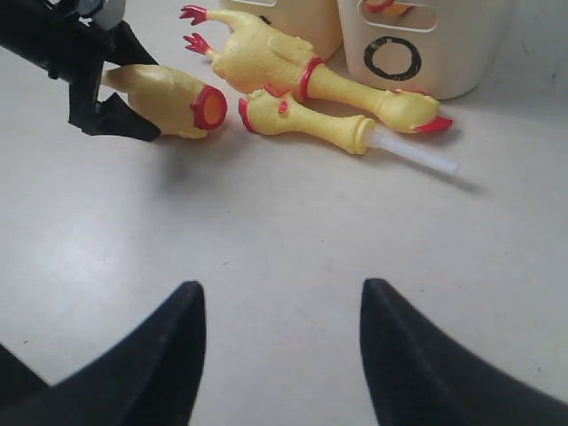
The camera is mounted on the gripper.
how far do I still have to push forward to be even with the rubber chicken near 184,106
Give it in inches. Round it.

15 in

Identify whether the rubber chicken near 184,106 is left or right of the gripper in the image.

left

